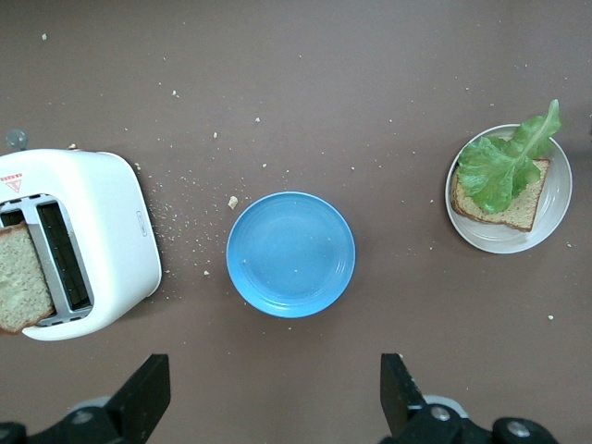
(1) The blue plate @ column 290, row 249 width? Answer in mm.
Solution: 197 mm
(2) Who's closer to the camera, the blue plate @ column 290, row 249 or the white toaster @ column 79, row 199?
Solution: the white toaster
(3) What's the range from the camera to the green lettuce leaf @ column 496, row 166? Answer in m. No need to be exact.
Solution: 0.52 m
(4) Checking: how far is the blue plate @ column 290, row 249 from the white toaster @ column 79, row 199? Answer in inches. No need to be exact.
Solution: 12 in
